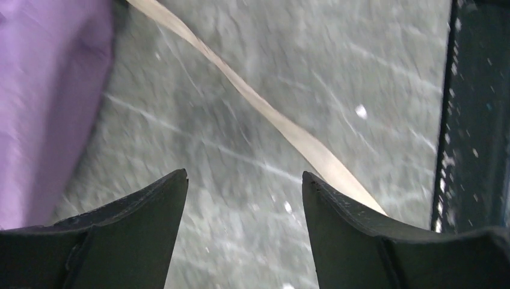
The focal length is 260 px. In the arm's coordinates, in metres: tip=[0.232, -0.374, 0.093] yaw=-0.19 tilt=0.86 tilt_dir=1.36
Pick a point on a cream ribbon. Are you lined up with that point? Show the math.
Cream ribbon: at (334, 171)
Where the gripper would land if it went straight down: (245, 163)
Offset right in the picture ≈ 0.079 m
Offset up in the picture ≈ -0.007 m
Picture right, in the arm's axes = (cos(yaw), sin(yaw)) = (cos(-0.19), sin(-0.19)) = (0.982, -0.189)
Picture up, in the arm's axes = (-sin(yaw), cos(yaw)) = (0.189, 0.982)
Move = offset right · picture right + offset up · picture up = 0.079 · (0.982, -0.189) + (-0.007) · (0.189, 0.982) = (0.076, -0.022) m
Goal = tip + move = (0.232, -0.374) + (0.076, -0.022) = (0.308, -0.396) m
Length of the move = √(0.076² + (-0.022)²) = 0.079 m
Lined up (within 0.02 m)? 0.079 ≥ 0.02, so no
